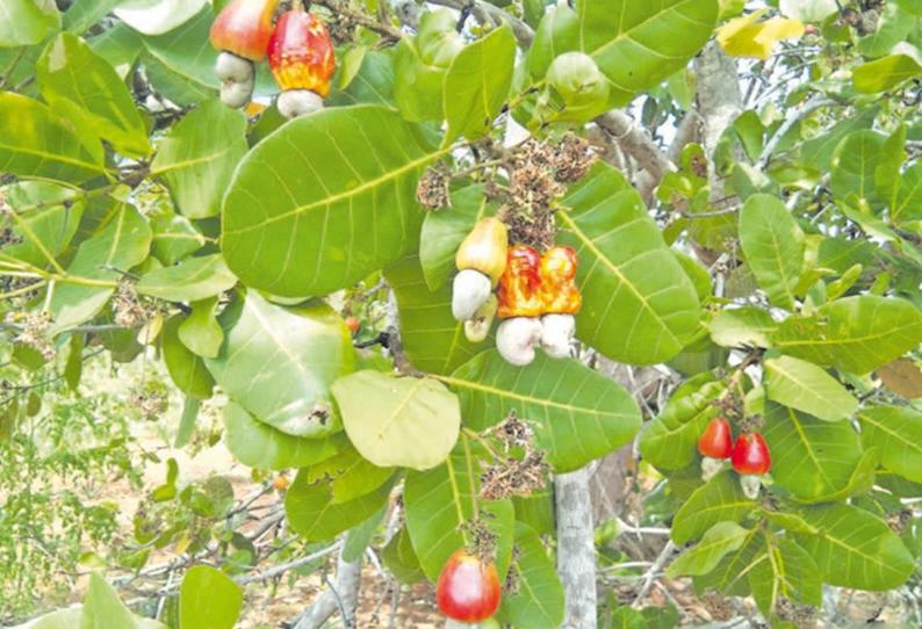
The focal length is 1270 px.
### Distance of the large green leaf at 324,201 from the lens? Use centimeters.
approx. 90 centimeters

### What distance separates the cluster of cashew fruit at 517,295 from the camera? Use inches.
approx. 36 inches

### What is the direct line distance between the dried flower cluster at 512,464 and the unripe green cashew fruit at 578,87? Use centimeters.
approx. 29 centimeters

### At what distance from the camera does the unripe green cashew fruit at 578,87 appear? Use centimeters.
approx. 89 centimeters

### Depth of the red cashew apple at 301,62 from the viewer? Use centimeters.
approx. 93 centimeters

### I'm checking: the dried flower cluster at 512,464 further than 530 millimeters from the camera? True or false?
true

